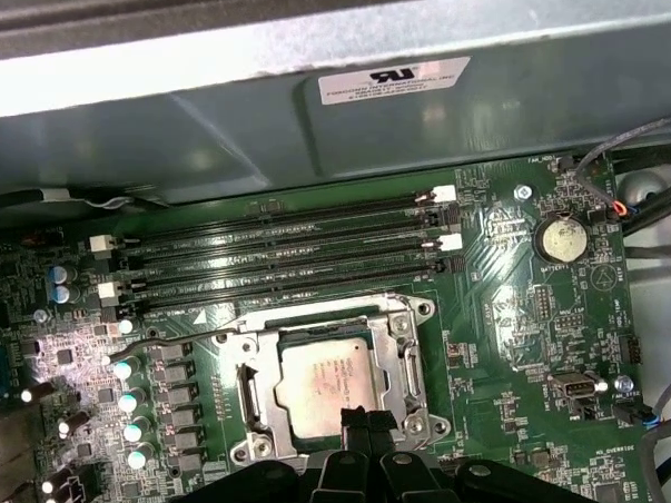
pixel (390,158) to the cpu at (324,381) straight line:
10.0 centimetres
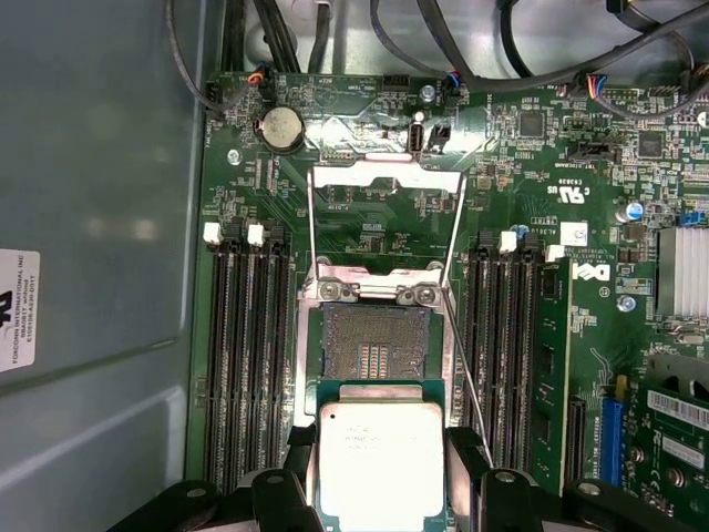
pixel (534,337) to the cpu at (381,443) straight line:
10.3 centimetres
